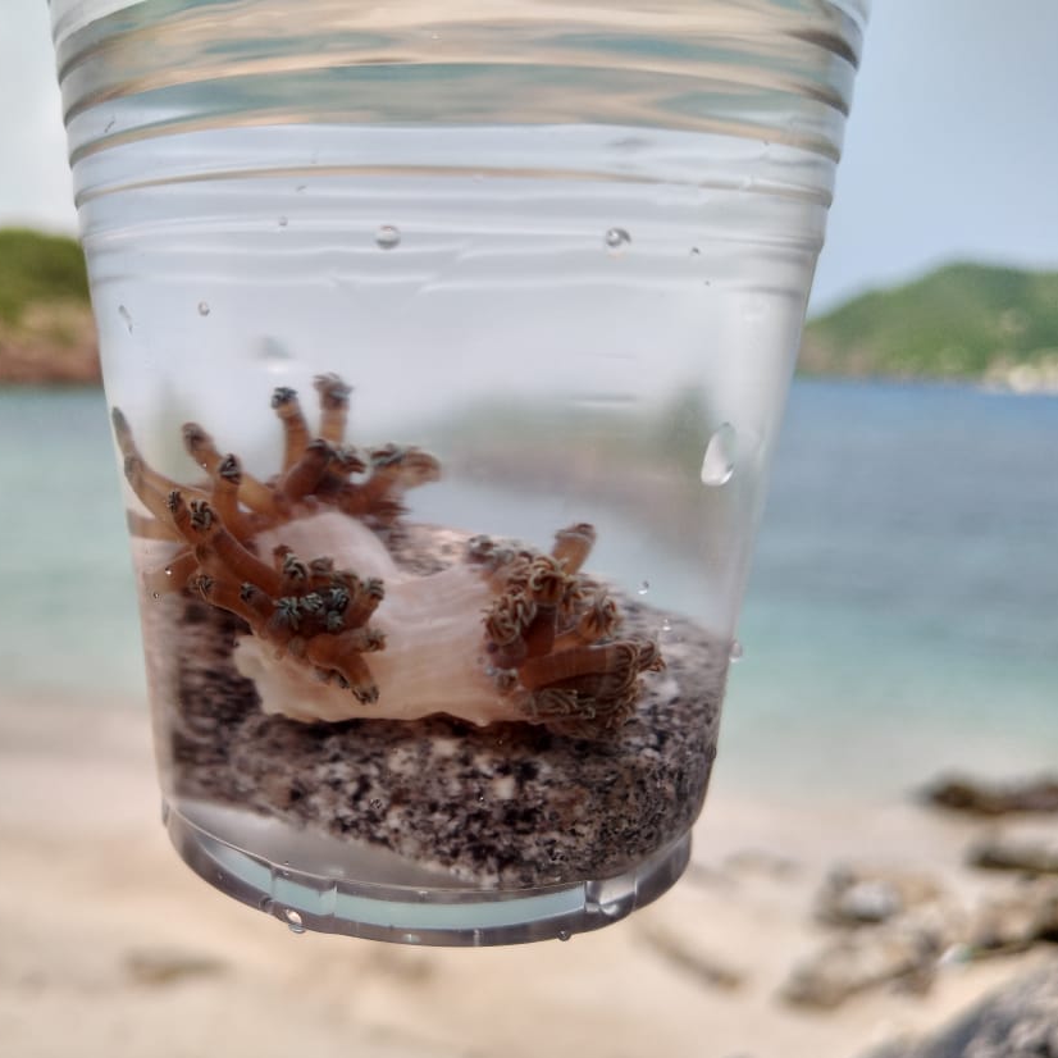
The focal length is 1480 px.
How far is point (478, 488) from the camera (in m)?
0.137
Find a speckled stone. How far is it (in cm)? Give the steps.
Location: (447, 757)
Opposite edges: (160, 730), (705, 784)
Size in pixels = sqrt((705 - 160)**2 + (784 - 730)**2) = 548 px
Actual size ~ 5.3 cm
Depth = focal length * actual size / size in pixels = 1480 * 5.3 / 548 = 14.3 cm
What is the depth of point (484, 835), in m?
0.139
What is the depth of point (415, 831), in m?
0.139
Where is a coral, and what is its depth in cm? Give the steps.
Location: (384, 601)
Opposite edges: (127, 477), (637, 698)
Size in pixels = sqrt((637 - 127)**2 + (698 - 477)**2) = 556 px
Actual size ~ 5.1 cm
Depth = focal length * actual size / size in pixels = 1480 * 5.1 / 556 = 13.6 cm
